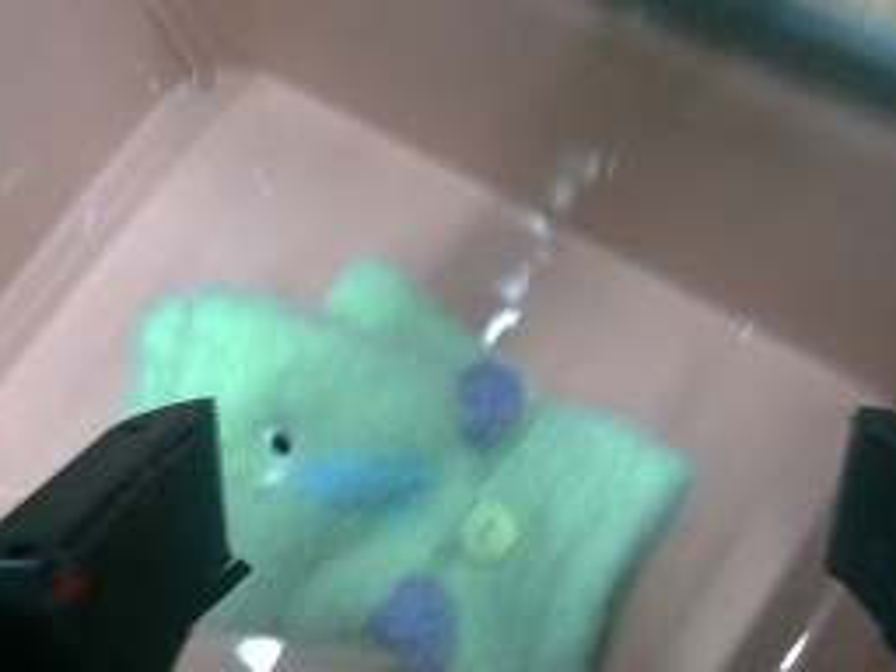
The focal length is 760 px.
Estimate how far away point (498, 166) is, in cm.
19.4
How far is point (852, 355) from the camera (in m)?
0.169
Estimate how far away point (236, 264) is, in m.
0.220
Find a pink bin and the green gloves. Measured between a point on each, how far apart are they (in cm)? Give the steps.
Pink bin: pixel (806, 211), depth ≈ 14.0 cm
Green gloves: pixel (418, 526), depth ≈ 14.8 cm
Offset across the image ≈ 9.4 cm
Depth offset = 14.8 − 14.0 = 0.8 cm
Total distance = √(offset across the image² + depth offset²) = √(9.4² + 0.8²) = 9.4 cm
